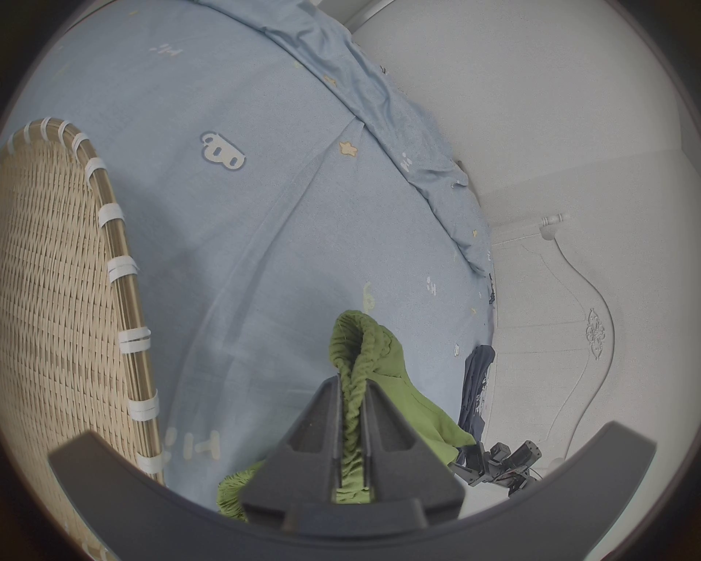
the spot at pixel <494, 236> distance from lens: 1060 millimeters
the spot at pixel <271, 137> distance from viewpoint: 173 millimeters
distant one of the spot at pixel <333, 256>, the spot at pixel <500, 229>: The spot at pixel <500, 229>
the spot at pixel <502, 256> depth: 963 millimeters
depth to the spot at pixel <387, 263>: 282 millimeters
distance camera to the spot at pixel <439, 326>: 382 millimeters
